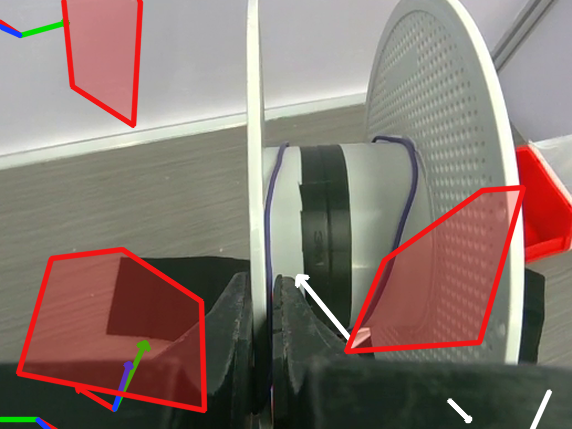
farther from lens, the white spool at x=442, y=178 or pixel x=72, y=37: pixel x=72, y=37
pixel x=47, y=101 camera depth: 65.8 centimetres
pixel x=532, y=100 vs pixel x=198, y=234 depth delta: 24.3 centimetres
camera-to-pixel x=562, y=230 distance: 78.2 centimetres
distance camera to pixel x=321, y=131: 84.7 centimetres
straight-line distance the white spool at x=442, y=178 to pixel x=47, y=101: 64.5 centimetres
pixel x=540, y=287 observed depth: 76.5 centimetres
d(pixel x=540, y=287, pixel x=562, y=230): 10.2 centimetres
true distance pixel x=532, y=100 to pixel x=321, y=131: 43.3 centimetres
